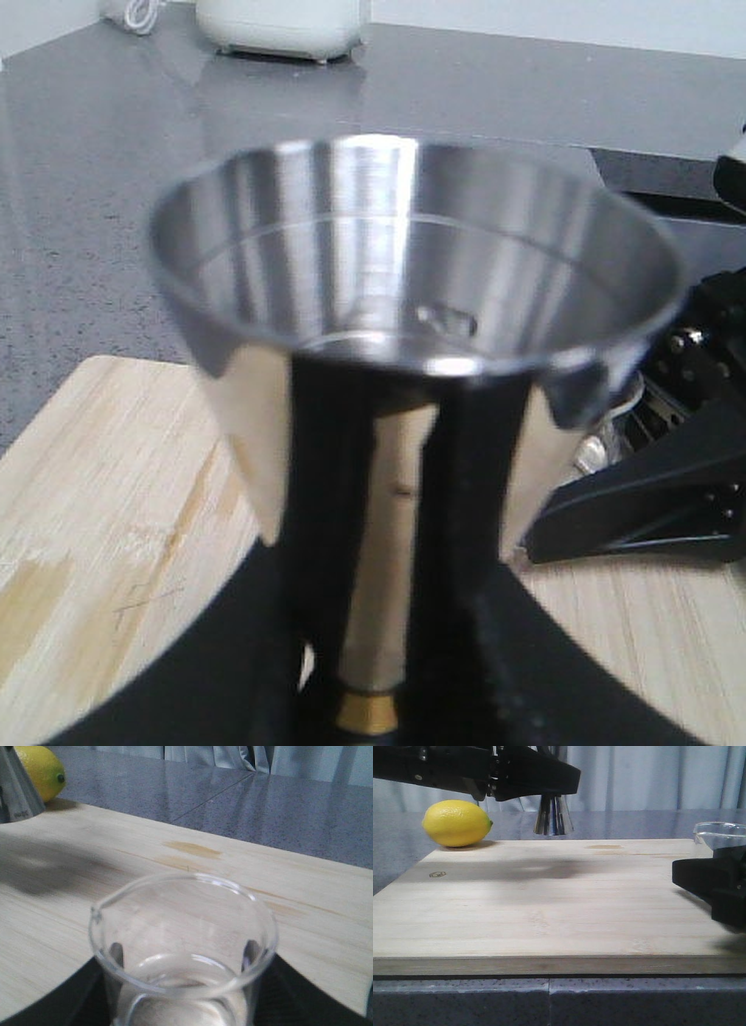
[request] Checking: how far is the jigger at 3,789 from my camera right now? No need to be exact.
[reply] About 17 cm
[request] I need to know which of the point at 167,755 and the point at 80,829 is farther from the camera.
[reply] The point at 167,755
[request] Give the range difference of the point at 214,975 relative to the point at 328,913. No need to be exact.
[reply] About -6 cm
